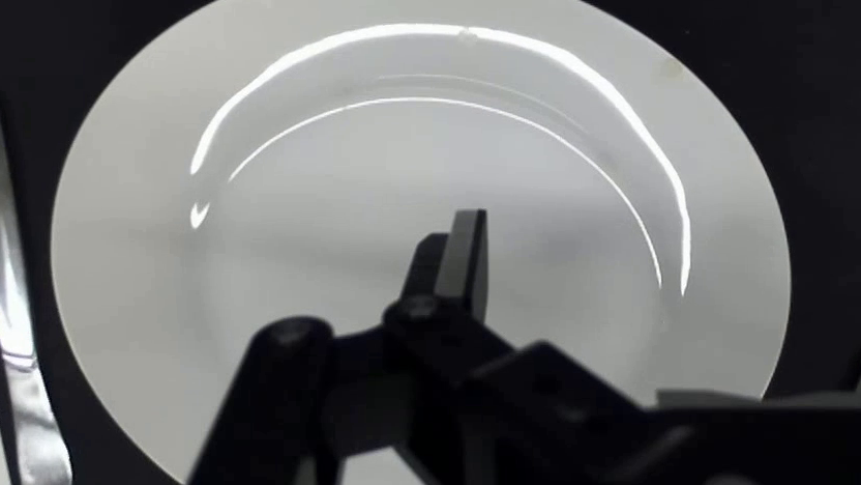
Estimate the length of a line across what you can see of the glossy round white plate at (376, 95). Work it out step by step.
Actual size ≈ 22.8 cm
Edge pixels: (51, 254), (753, 150)
Size in pixels = √((753 - 51)² + (254 - 150)²) = 710 px
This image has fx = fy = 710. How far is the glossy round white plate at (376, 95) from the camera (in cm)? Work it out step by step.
Depth = focal length × actual size / size in pixels = 710 × 22.8 / 710 = 22.8 cm
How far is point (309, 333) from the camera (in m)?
0.108
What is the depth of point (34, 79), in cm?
22.8
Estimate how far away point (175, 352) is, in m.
0.255
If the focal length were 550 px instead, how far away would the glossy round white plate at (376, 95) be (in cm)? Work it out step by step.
Depth = focal length × actual size / size in pixels = 550 × 22.8 / 710 = 17.7 cm
